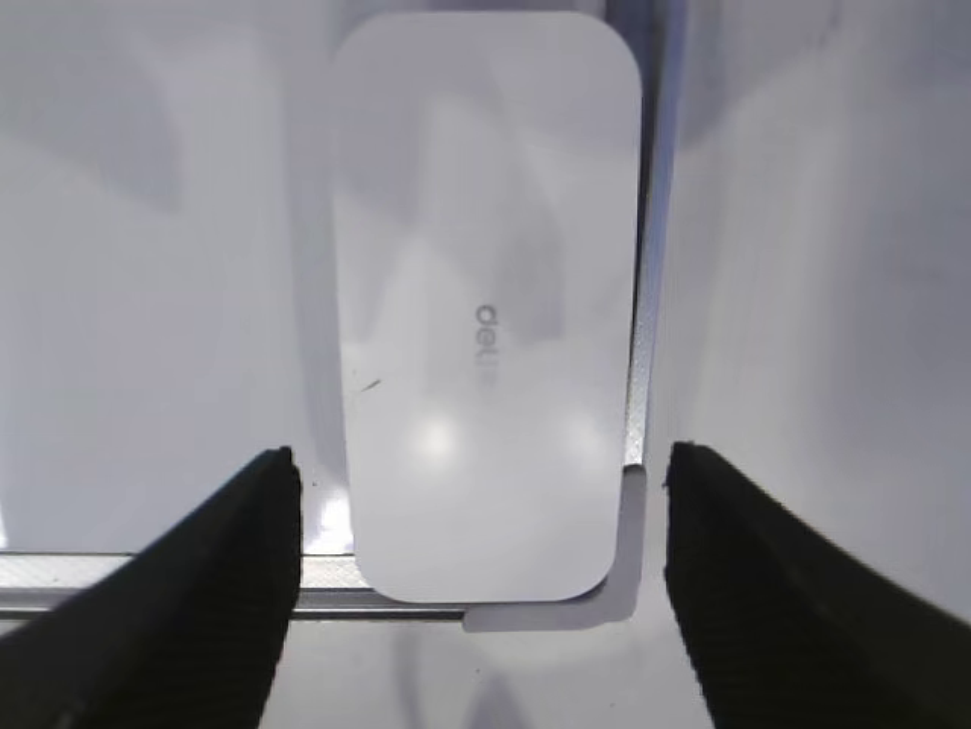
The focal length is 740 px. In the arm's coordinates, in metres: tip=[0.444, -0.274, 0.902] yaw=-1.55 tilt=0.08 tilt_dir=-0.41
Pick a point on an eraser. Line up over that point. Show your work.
Eraser: at (483, 302)
Going straight down, the gripper lands at: (472, 393)
Gap right in the image: about 0.002 m
Gap up in the image: about 0.019 m
Image right, in the arm's axes = (cos(yaw), sin(yaw)) = (cos(-1.55), sin(-1.55)) = (0.021, -1.000)
Image up, in the arm's axes = (-sin(yaw), cos(yaw)) = (1.000, 0.021)
Move = gap right * image right + gap up * image up = 0.002 * (0.021, -1.000) + 0.019 * (1.000, 0.021) = (0.019, -0.002) m
Goal = tip + move = (0.444, -0.274) + (0.019, -0.002) = (0.463, -0.276) m
Distance to move = sqrt(0.019^2 + (-0.002)^2) = 0.019 m
Lined up before the move (within 0.02 m)? 0.019 < 0.02, so yes
